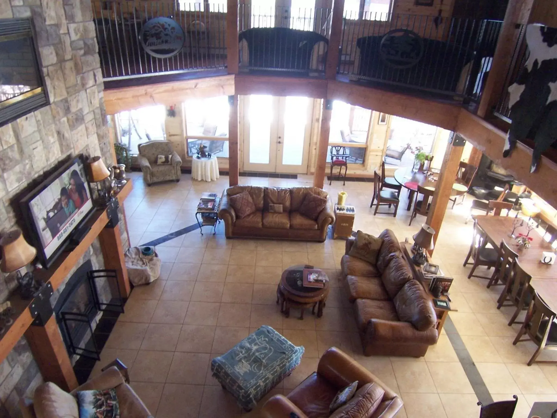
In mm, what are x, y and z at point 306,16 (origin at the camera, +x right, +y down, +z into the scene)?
(647, -4389, 8500)

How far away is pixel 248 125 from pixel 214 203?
3.16 m

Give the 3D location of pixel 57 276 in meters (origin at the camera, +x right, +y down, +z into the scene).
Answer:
(-2.12, 0.64, 3.57)

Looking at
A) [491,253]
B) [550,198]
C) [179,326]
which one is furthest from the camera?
[491,253]

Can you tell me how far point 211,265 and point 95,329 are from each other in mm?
2091

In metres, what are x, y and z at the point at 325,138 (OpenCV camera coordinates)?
(0.98, -1.47, 7.83)

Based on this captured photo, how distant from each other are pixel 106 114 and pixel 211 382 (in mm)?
3811

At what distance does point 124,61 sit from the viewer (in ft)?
24.3

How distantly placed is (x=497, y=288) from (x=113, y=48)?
7.51 metres

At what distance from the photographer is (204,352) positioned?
16.5 ft

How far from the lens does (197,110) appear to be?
9977 millimetres

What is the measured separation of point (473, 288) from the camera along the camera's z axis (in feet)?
21.5

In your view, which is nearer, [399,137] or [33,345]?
[33,345]

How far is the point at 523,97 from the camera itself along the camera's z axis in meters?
3.93

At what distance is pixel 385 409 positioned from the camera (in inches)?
142

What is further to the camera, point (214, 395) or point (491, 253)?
point (491, 253)

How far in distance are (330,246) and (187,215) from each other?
124 inches

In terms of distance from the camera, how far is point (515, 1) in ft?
15.1

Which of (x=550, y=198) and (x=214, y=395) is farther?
(x=214, y=395)

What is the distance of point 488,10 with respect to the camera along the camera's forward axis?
782 cm

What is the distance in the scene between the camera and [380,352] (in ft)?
16.6

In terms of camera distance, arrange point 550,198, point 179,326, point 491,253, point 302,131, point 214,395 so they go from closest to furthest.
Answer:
1. point 550,198
2. point 214,395
3. point 179,326
4. point 491,253
5. point 302,131

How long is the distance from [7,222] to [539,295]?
6.17 m
